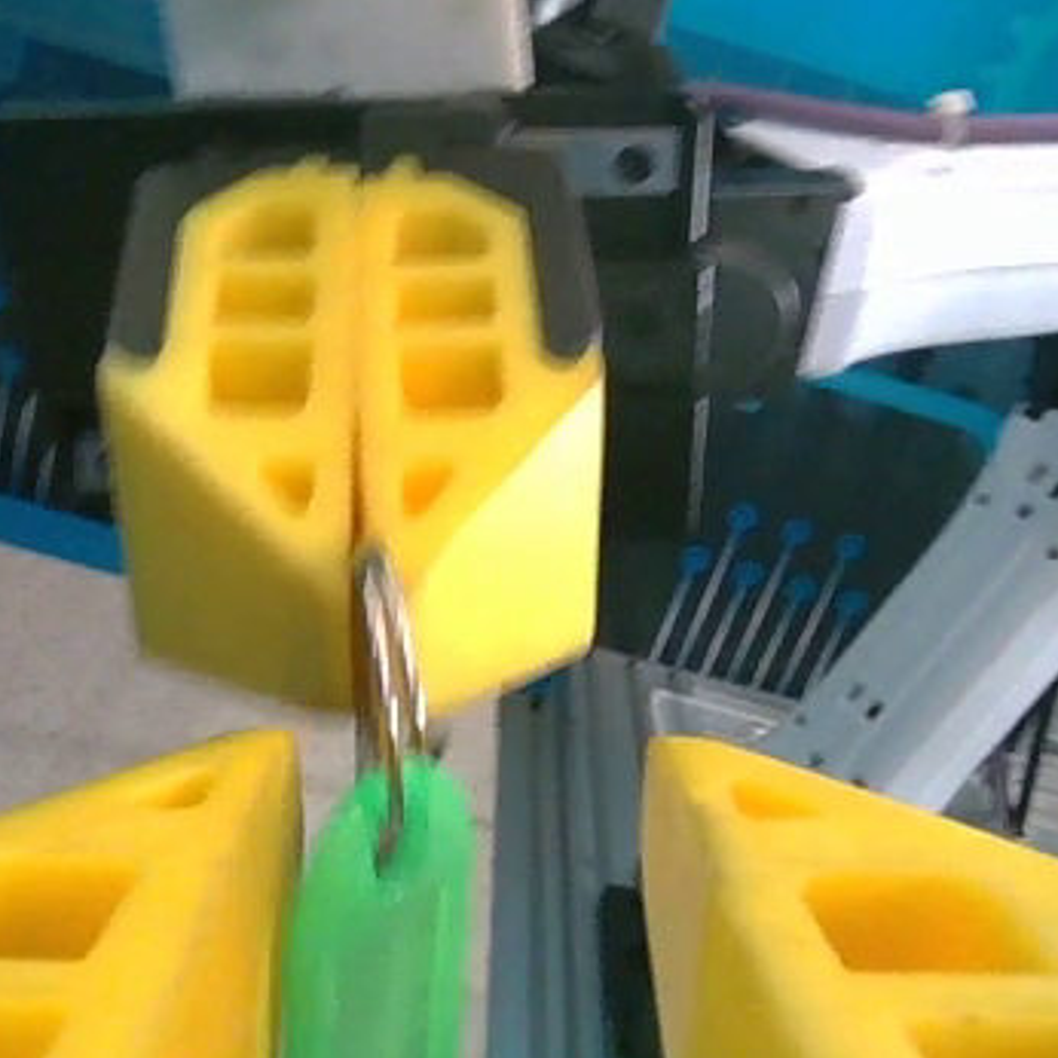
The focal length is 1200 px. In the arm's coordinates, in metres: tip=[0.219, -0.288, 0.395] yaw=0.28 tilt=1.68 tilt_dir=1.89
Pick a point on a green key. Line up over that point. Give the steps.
Green key: at (377, 931)
Going straight down, the gripper lands at: (457, 831)
Offset right in the image ≈ -0.005 m
Offset up in the image ≈ -0.005 m
Image right, in the arm's axes = (cos(yaw), sin(yaw)) = (cos(0.28), sin(0.28)) = (0.961, 0.276)
Image up, in the arm's axes = (-sin(yaw), cos(yaw)) = (-0.276, 0.961)
Move = offset right × image right + offset up × image up = -0.005 × (0.961, 0.276) + (-0.005) × (-0.276, 0.961) = (-0.003, -0.006) m
Target = tip + move = (0.219, -0.288) + (-0.003, -0.006) = (0.216, -0.294) m
Distance to move = √((-0.003)² + (-0.006)²) = 0.007 m
Lined up to begin with (within 0.02 m)? 0.007 < 0.02, so yes
